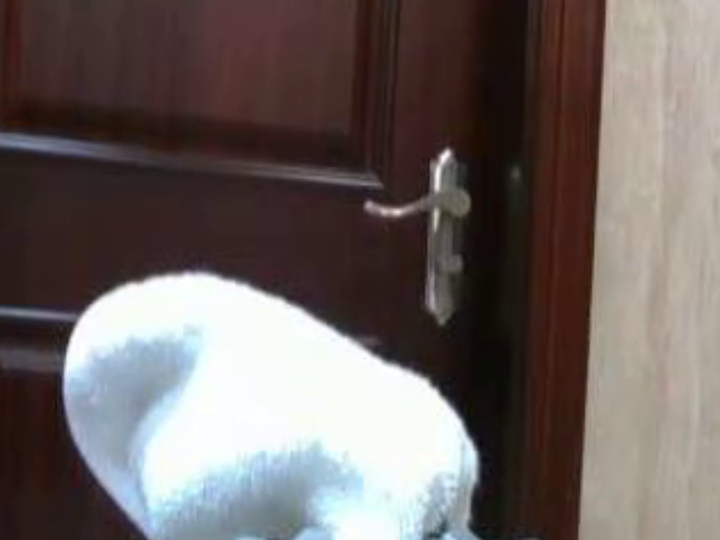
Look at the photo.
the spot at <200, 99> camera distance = 79cm
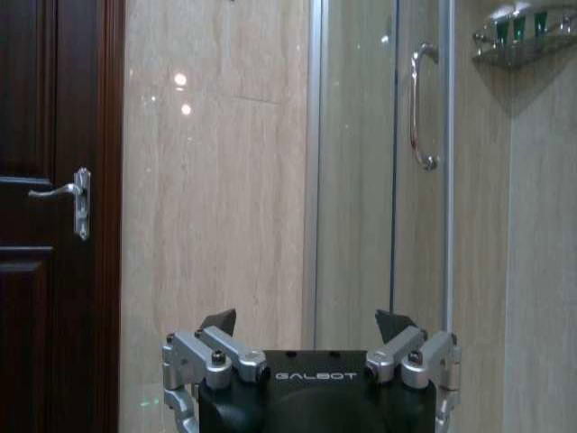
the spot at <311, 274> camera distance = 87cm
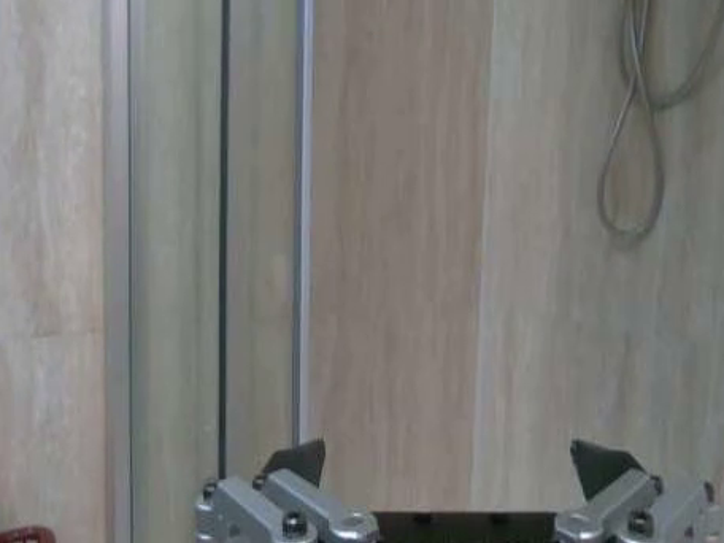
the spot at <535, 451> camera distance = 118cm
